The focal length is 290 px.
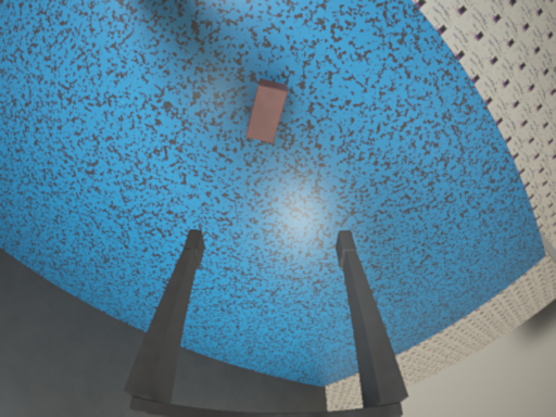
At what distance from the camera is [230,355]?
0.771 m

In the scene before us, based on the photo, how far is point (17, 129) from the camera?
0.337m

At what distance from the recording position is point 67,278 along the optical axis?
0.568 m

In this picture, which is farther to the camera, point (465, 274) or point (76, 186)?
point (465, 274)

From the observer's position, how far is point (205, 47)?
0.979 feet

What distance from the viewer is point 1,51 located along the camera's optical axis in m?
0.252

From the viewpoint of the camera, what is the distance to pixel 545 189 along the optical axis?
1.450 meters

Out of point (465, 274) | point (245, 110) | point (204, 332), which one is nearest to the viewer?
point (245, 110)

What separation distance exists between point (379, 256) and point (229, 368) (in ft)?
1.982

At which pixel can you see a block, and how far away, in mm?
(266, 110), 311 mm

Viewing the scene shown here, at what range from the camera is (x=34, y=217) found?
0.452 metres

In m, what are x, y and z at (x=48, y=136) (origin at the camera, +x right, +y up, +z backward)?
(-0.372, 0.117, -0.351)

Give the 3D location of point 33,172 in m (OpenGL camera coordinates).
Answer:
(-0.447, 0.066, -0.388)

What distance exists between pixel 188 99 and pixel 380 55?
0.813 feet

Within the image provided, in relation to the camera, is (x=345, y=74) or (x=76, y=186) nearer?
(x=345, y=74)

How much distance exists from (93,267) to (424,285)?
74.0 cm

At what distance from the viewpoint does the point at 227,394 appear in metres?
0.724

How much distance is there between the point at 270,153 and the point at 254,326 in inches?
17.89
